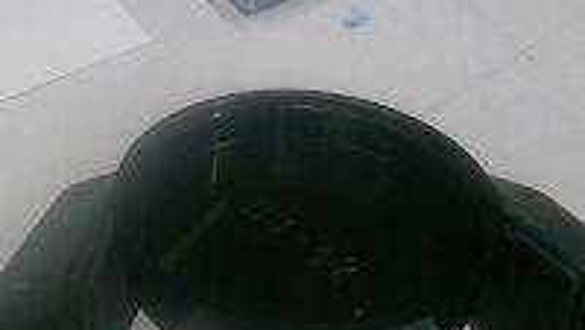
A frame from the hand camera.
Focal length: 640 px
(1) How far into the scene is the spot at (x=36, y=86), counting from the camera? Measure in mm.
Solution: around 189 mm
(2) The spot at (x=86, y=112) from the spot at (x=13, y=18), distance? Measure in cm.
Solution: around 4.6 cm
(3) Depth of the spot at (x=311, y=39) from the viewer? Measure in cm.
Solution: around 22.9 cm
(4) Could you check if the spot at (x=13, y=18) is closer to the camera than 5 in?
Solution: no
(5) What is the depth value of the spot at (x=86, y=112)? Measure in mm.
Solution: around 187 mm
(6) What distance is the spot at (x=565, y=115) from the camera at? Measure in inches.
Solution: around 9.2 in
